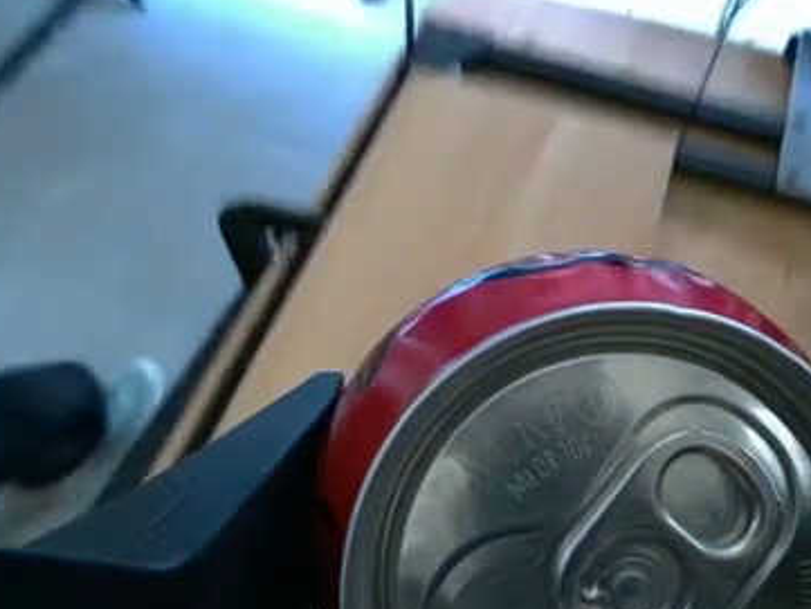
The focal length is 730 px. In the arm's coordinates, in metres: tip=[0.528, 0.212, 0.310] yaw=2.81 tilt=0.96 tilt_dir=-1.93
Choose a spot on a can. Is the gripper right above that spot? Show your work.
Can: pixel (609, 493)
Going straight down, the gripper lands at: (545, 404)
Offset right in the image ≈ 0.002 m
Offset up in the image ≈ -0.024 m
Image right, in the arm's axes = (cos(yaw), sin(yaw)) = (cos(2.81), sin(2.81)) = (-0.946, 0.326)
Image up, in the arm's axes = (-sin(yaw), cos(yaw)) = (-0.326, -0.946)
Move = offset right × image right + offset up × image up = 0.002 × (-0.946, 0.326) + (-0.024) × (-0.326, -0.946) = (0.006, 0.023) m
Goal = tip + move = (0.528, 0.212) + (0.006, 0.023) = (0.534, 0.235) m
Length of the move = √(0.006² + 0.023²) = 0.024 m
Lined up (within 0.02 m)? 0.024 ≥ 0.02, so no
